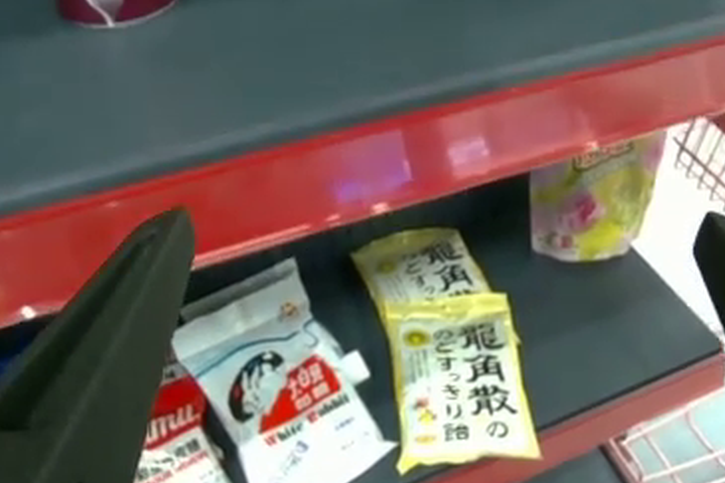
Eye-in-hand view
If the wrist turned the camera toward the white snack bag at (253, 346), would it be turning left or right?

left

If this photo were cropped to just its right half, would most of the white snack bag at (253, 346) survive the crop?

no

